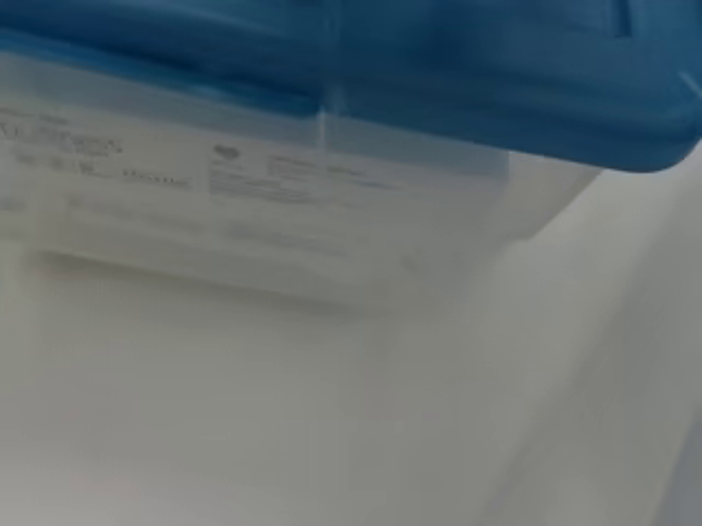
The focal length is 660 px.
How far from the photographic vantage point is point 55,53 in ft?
0.530

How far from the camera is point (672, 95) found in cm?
16.9

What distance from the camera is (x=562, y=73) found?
0.166m

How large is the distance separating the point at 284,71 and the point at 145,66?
0.034m

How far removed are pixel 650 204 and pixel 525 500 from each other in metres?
0.219

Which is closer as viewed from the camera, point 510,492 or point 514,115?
point 514,115

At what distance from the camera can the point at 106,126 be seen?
223 millimetres

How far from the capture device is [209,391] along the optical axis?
33.6cm

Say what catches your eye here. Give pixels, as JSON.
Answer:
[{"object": "clear box wall", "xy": [275, 207]}]

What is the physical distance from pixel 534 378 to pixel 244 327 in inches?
6.28

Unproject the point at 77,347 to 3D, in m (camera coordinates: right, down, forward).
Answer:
(-0.139, 0.043, 0.337)

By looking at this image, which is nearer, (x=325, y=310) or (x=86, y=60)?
(x=86, y=60)

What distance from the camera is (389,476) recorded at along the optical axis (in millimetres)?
329

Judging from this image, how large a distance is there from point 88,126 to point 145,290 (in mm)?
146

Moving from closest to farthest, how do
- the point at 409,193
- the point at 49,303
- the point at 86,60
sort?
the point at 86,60 < the point at 409,193 < the point at 49,303

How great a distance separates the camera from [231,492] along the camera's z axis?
315 millimetres

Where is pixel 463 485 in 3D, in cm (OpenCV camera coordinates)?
(5.4, 11.1, 33.2)

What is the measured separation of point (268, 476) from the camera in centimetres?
32.1
